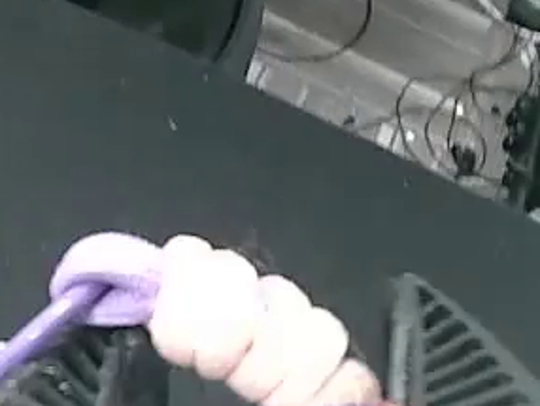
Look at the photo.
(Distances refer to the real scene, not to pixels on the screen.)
need distance pixel (448, 255) to pixel (231, 219)

101 mm

is pixel (448, 255) closer than 200 mm to the camera

No

Calculate the distance from pixel (31, 50) to pixel (229, 135).

100 mm

how about pixel (165, 84), is it farther than 500 mm from the camera

No

Give an estimate of the distance between pixel (31, 89) and pixel (265, 135).

109 mm

